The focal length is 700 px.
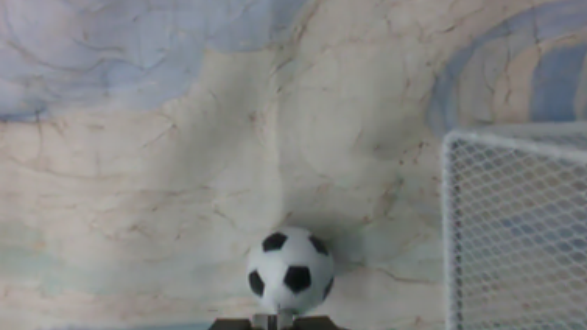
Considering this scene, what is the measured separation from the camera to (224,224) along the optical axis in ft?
0.968

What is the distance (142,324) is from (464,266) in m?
0.138

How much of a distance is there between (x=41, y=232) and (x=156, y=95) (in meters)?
0.077

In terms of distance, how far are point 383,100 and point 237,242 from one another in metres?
0.085

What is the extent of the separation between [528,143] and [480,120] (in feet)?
0.122

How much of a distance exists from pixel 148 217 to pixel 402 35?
0.129 metres

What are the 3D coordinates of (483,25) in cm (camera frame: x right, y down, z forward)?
(7.5, -5.5, 27.8)

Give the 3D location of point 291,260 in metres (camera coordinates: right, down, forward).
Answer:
(-0.001, 0.036, 0.266)

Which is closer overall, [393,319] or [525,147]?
[525,147]

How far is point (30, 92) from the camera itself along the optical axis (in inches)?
11.29

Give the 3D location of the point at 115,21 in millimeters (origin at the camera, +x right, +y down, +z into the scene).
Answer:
(-72, -58, 281)

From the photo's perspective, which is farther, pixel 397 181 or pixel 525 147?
pixel 397 181

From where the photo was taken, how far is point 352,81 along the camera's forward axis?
283 millimetres

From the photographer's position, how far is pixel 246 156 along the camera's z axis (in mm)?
290

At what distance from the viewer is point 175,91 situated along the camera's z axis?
28.5cm

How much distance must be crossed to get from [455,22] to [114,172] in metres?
0.152

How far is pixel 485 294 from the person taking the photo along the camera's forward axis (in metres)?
0.298

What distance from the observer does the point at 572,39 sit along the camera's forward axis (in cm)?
27.9

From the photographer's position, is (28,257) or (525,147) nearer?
(525,147)

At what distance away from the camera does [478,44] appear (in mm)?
280

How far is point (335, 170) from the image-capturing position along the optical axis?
11.42 inches
